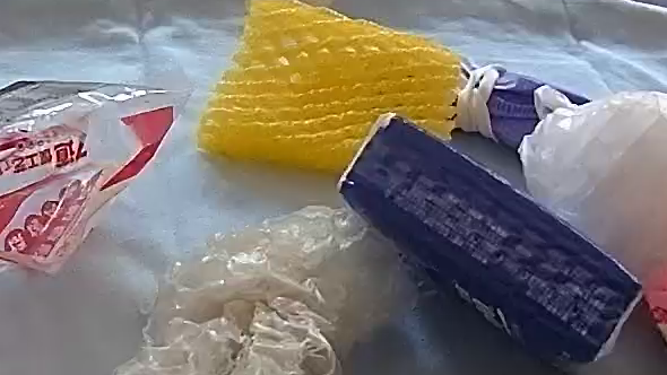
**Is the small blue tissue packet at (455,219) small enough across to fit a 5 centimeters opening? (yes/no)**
yes

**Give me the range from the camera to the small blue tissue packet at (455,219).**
15.2 centimeters.

